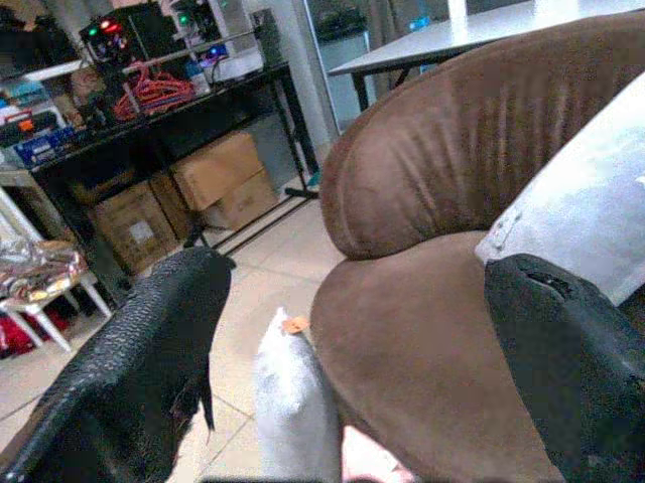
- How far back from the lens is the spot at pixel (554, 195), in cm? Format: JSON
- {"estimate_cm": 57.1}
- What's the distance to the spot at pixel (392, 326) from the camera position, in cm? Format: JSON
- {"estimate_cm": 67.6}
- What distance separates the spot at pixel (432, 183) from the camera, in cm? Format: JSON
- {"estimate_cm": 87.5}
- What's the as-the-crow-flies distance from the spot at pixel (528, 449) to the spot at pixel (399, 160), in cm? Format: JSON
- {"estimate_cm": 57.3}
